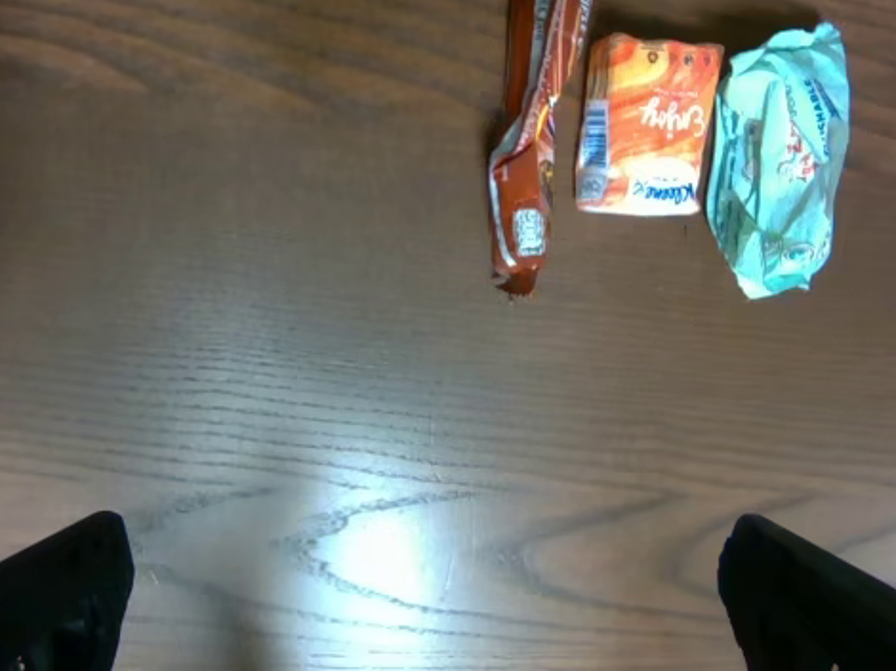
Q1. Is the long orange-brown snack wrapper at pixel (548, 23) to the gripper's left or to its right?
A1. It's right for the long orange-brown snack wrapper at pixel (548, 23).

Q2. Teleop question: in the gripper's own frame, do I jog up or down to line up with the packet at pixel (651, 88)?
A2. In the tool frame, pointing straight at the packet at pixel (651, 88) requires the gripper to move up.

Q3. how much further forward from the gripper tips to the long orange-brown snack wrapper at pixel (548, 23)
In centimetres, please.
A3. Around 20.5 centimetres to go.

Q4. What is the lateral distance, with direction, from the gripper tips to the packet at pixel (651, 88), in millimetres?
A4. Around 95 millimetres right.

